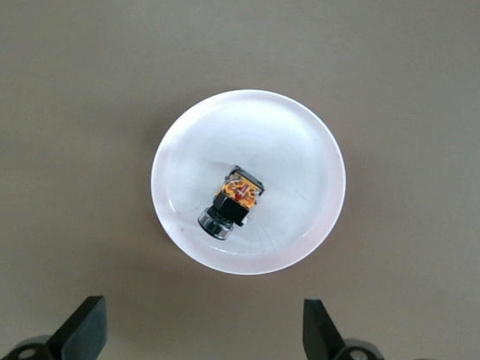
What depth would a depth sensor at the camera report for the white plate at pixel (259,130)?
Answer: Approximately 12.6 inches.
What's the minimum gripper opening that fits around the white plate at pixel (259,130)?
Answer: Approximately 7.2 inches.
